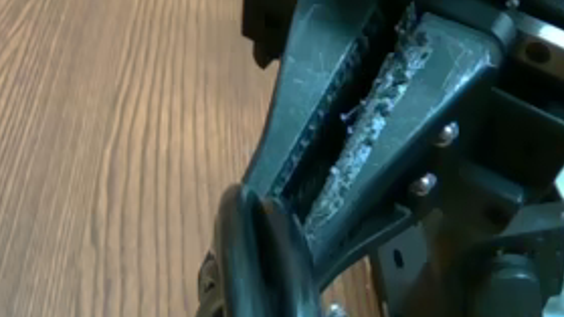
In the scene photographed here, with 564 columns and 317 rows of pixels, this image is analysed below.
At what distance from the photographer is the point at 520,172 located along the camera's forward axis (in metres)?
0.177

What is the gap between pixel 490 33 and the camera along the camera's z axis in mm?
149

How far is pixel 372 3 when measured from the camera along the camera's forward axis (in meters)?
0.155

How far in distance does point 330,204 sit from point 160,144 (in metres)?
0.414

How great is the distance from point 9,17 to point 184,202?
0.891ft

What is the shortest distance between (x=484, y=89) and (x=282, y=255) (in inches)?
3.10

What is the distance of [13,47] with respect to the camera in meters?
0.584

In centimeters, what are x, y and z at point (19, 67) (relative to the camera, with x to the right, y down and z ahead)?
(-22.6, -7.9, 56.8)

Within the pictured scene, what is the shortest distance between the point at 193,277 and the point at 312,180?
0.317 metres

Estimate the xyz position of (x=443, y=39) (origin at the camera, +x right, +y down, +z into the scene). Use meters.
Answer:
(0.037, -0.027, 0.147)

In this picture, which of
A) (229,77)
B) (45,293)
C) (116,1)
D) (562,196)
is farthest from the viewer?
(116,1)

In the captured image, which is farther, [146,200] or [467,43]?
[146,200]

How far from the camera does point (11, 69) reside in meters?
0.563

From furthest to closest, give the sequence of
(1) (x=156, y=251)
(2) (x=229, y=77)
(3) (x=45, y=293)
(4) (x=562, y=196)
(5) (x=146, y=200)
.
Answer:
(2) (x=229, y=77) → (5) (x=146, y=200) → (1) (x=156, y=251) → (3) (x=45, y=293) → (4) (x=562, y=196)

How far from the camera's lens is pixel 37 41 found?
598mm

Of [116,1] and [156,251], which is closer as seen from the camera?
[156,251]

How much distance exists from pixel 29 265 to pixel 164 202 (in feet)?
0.344

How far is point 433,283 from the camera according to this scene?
34.9cm

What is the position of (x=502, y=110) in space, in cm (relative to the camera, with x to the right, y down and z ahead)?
(5.6, -1.2, 16.6)

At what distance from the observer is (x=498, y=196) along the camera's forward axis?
179 mm

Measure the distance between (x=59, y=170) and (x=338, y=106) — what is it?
0.387 meters

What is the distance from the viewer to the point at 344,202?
13.8 centimetres

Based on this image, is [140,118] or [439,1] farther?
[140,118]
